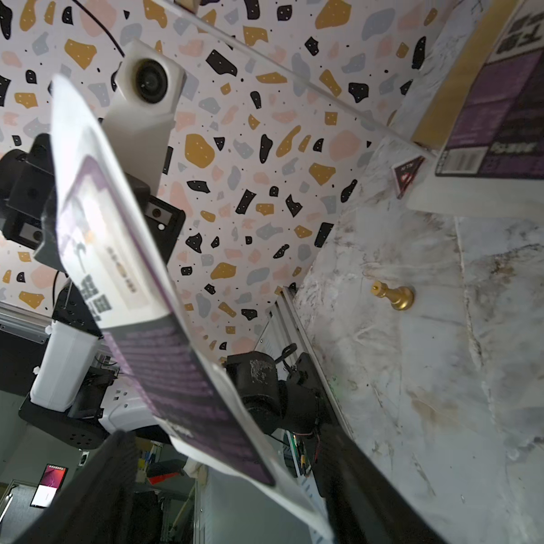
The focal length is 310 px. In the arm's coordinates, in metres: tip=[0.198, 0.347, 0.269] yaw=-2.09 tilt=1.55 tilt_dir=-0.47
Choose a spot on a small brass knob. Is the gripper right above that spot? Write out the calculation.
Small brass knob: pixel (400, 295)
Going straight down, the gripper lands: right of the picture
Gap right in the picture ≈ -0.018 m
Gap up in the picture ≈ 0.253 m
Picture right, in the arm's axes = (cos(yaw), sin(yaw)) = (cos(-2.09), sin(-2.09)) = (-0.496, -0.868)
Picture up, in the arm's axes = (-sin(yaw), cos(yaw)) = (0.868, -0.496)
Move = gap right × picture right + gap up × picture up = -0.018 × (-0.496, -0.868) + 0.253 × (0.868, -0.496) = (0.229, -0.110) m
Target = tip + move = (0.198, 0.347) + (0.229, -0.110) = (0.427, 0.237) m
Distance to move = √(0.229² + (-0.110)²) = 0.254 m
Lined up (within 0.02 m)? 0.254 ≥ 0.02, so no
